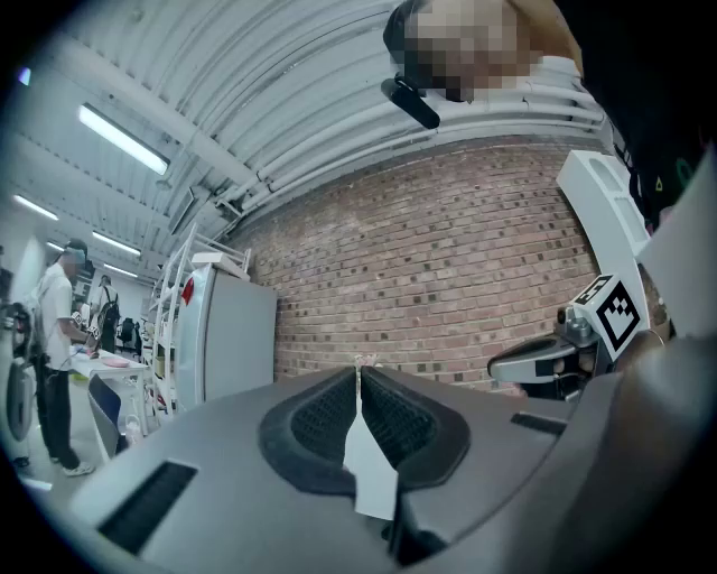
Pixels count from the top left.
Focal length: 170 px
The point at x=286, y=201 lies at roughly 1.774 meters from the camera.
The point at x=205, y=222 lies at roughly 1.887 meters from the camera.
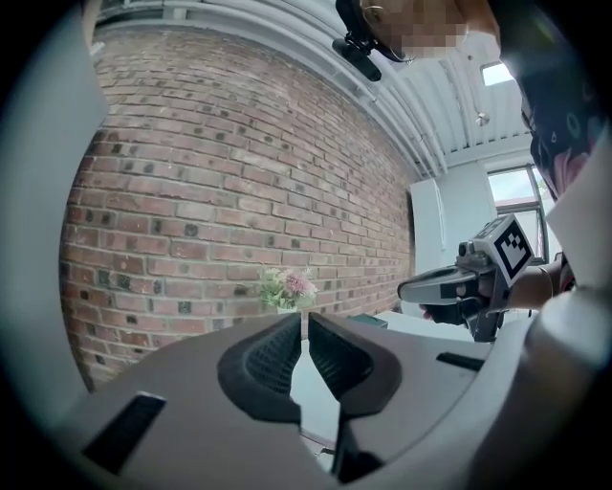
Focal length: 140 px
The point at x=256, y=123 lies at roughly 0.502 meters from the camera.
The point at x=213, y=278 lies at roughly 0.406 meters from the camera.
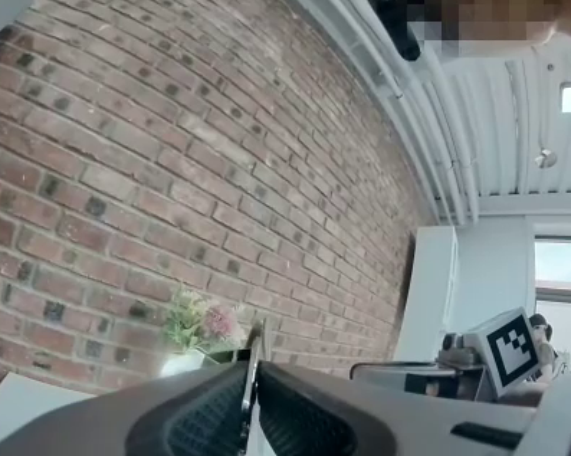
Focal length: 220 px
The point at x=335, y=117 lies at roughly 1.020 meters from the camera.
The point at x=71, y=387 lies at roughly 0.257 meters from the camera.
